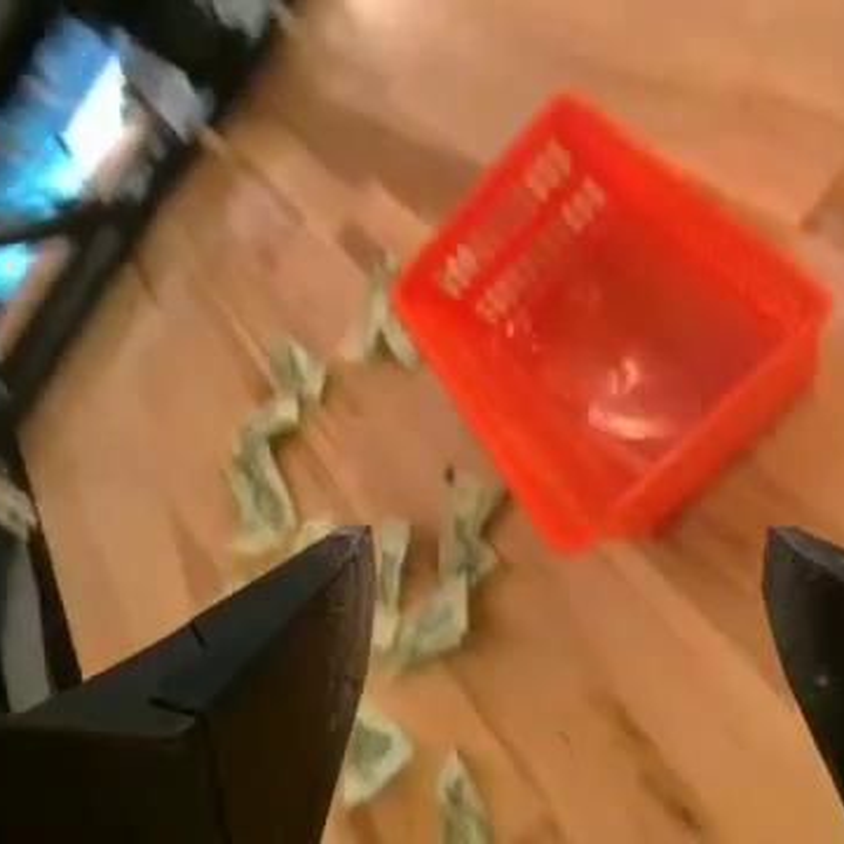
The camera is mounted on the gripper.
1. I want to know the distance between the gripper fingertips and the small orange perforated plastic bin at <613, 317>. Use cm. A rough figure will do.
Around 22 cm to the small orange perforated plastic bin at <613, 317>.
